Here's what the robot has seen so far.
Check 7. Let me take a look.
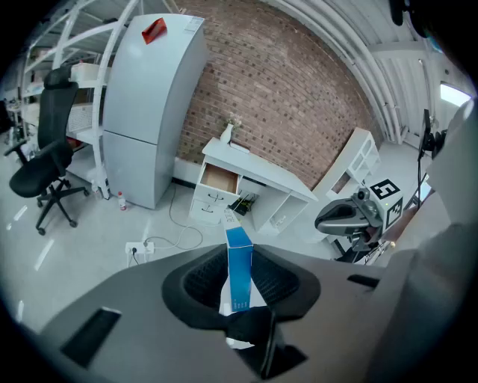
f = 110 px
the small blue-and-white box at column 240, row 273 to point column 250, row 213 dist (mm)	1705
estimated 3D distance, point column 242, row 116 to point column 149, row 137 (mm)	1021
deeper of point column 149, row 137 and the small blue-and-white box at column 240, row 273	point column 149, row 137
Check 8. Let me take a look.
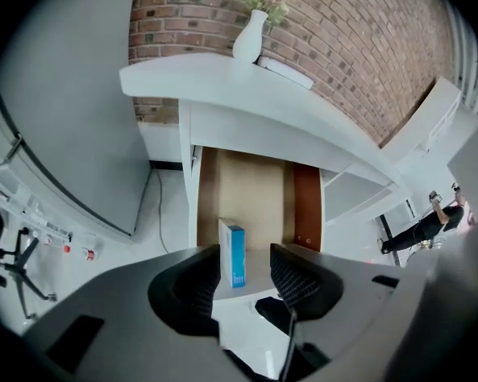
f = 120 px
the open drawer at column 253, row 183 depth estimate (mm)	338
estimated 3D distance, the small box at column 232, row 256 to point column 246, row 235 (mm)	150
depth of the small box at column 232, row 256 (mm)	168
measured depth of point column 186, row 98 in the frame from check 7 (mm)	834
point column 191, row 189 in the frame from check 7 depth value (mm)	1604
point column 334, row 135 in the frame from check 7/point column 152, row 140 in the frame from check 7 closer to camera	point column 152, row 140 in the frame from check 7
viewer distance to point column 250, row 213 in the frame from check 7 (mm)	1771
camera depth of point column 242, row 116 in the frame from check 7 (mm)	1201
